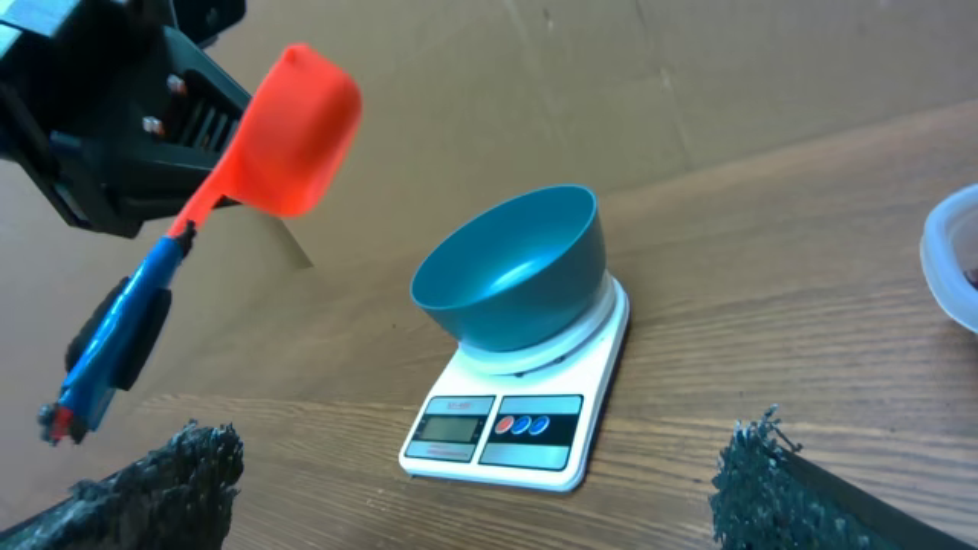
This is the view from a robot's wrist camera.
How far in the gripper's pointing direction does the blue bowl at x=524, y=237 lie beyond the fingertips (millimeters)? 374 mm.
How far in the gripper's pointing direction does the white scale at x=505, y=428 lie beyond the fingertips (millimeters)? 198 mm.
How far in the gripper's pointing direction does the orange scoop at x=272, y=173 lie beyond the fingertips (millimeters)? 92 mm.
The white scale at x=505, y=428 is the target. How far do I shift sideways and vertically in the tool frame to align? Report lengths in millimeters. Right by 13 mm, down by 171 mm.
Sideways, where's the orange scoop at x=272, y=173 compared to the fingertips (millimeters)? Left by 72 mm.
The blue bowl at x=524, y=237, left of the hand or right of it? Right.
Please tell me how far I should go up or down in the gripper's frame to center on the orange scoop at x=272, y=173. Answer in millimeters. Up by 33 mm.
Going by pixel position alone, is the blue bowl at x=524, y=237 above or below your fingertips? Above.
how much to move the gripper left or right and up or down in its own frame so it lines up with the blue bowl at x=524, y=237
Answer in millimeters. Right by 36 mm, down by 95 mm.
